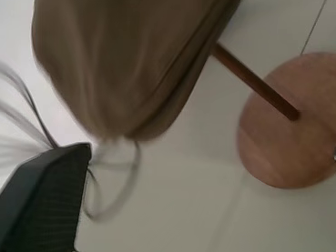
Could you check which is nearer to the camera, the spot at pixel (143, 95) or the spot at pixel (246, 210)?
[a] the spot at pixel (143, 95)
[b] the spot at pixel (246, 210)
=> a
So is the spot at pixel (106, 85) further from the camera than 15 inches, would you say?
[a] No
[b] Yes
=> a
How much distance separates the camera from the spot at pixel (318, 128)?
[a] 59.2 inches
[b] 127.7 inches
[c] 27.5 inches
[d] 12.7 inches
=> d
